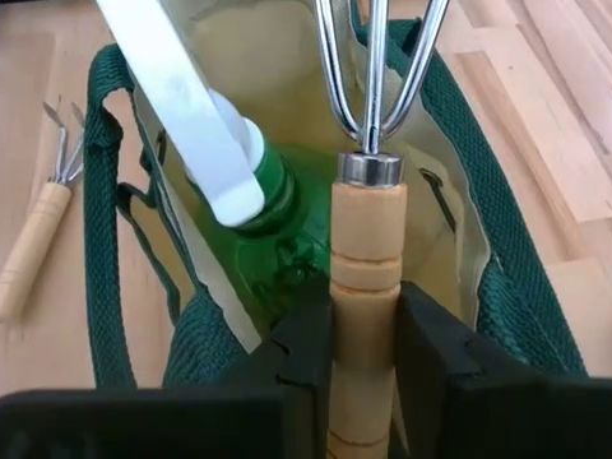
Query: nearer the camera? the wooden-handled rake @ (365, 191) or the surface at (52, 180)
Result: Of the wooden-handled rake @ (365, 191) and the surface at (52, 180), the camera is closer to the wooden-handled rake @ (365, 191).
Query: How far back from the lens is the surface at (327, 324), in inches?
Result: Relative to the camera, the surface at (327, 324) sits at a depth of 3.1 inches.
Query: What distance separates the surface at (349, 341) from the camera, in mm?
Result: The camera sees the surface at (349, 341) at a depth of 95 millimeters.
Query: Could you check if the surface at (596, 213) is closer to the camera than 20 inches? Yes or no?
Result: yes
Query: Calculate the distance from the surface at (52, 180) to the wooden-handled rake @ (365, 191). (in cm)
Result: The actual distance between the surface at (52, 180) and the wooden-handled rake @ (365, 191) is close to 27.4 centimeters.
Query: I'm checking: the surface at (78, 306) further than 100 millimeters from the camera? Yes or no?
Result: yes
